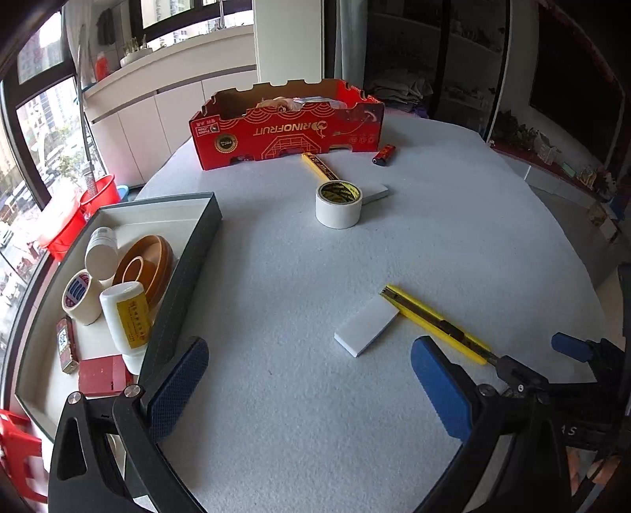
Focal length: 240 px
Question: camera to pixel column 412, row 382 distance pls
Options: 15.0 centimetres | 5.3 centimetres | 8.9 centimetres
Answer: 15.0 centimetres

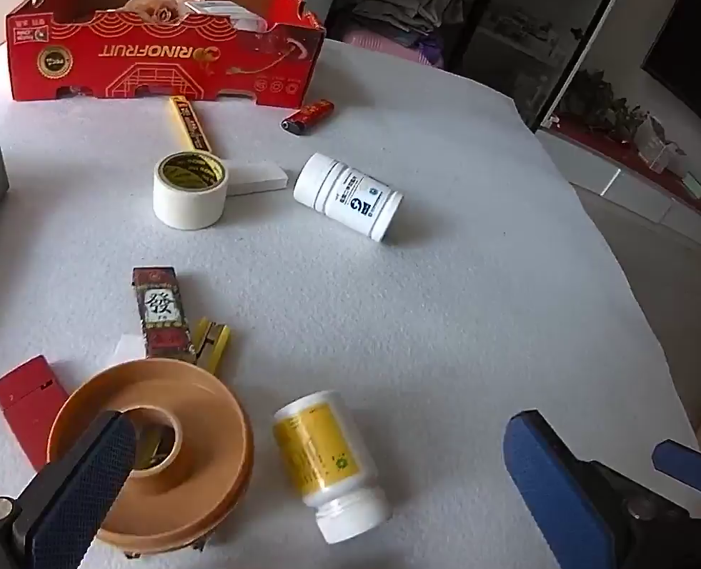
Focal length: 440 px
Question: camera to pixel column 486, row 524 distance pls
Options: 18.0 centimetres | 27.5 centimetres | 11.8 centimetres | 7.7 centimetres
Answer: 18.0 centimetres

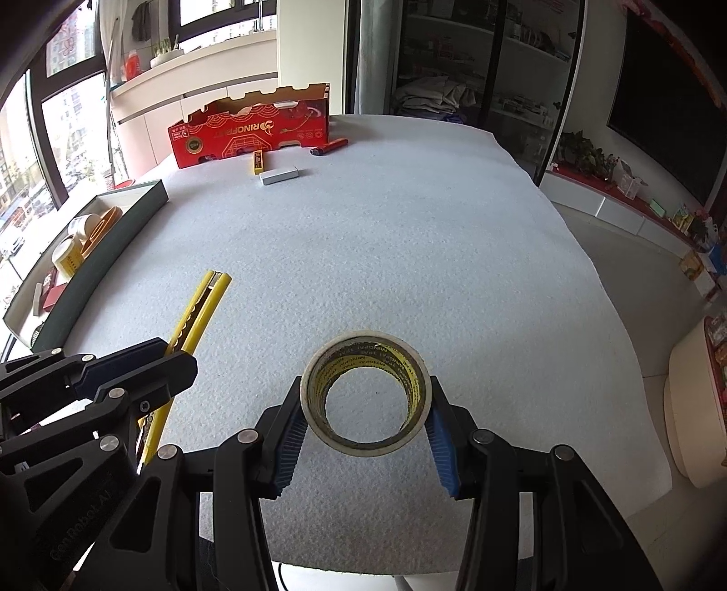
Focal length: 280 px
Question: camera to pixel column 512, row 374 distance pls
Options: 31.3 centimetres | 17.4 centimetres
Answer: 17.4 centimetres

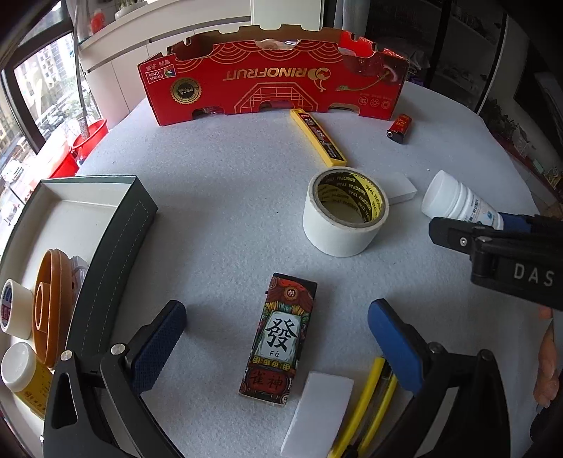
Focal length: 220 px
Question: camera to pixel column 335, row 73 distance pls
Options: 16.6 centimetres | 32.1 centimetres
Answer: 16.6 centimetres

